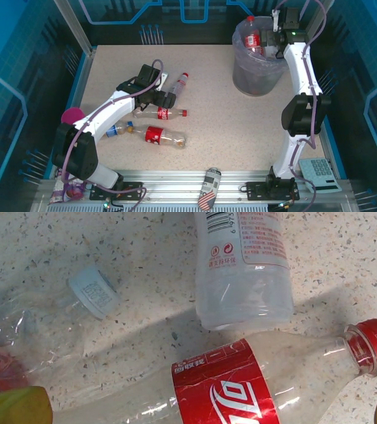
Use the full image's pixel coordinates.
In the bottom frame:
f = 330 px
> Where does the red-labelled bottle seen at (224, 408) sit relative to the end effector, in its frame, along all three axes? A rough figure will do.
Right: 1cm, then down: 5cm, then forward: 5cm.
